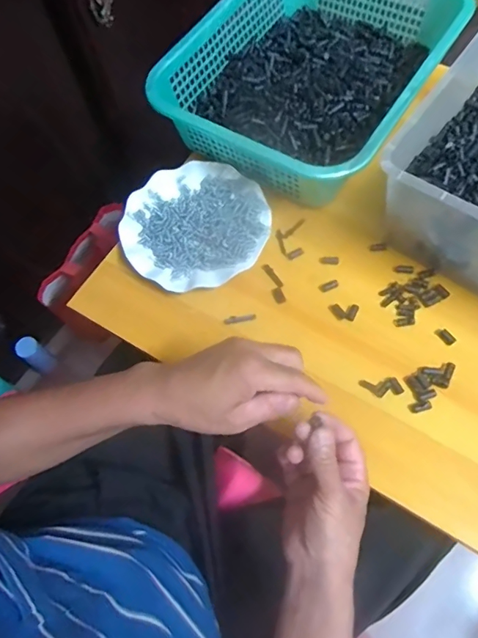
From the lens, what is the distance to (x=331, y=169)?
51.3cm

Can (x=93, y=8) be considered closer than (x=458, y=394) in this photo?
No

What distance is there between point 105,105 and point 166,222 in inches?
15.40

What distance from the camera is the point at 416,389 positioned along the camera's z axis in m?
0.498

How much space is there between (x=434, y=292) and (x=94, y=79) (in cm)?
65.0

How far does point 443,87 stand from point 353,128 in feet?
0.400

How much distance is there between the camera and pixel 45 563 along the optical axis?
1.281 ft

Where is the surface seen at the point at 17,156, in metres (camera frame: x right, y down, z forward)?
(-0.367, -0.268, 0.775)

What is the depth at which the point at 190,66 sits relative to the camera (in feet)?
2.048

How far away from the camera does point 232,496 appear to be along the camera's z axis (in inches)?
25.09

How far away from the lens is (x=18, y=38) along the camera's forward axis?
0.636 meters

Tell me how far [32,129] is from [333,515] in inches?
28.57

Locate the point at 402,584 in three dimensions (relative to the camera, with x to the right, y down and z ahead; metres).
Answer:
(0.166, 0.270, 0.478)

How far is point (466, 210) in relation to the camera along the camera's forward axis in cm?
42.5

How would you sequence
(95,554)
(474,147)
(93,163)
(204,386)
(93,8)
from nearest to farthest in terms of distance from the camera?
(204,386) < (95,554) < (474,147) < (93,8) < (93,163)

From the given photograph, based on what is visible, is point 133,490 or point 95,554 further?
point 133,490

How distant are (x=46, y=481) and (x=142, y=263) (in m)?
0.279

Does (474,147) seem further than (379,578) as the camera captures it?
Yes

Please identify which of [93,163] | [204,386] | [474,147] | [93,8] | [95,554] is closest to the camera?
[204,386]

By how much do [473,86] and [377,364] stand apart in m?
0.372

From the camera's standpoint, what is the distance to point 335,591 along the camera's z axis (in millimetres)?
369

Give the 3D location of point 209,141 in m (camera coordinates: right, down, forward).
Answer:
(-0.037, -0.224, 0.591)

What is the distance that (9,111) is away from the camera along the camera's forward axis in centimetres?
69.9
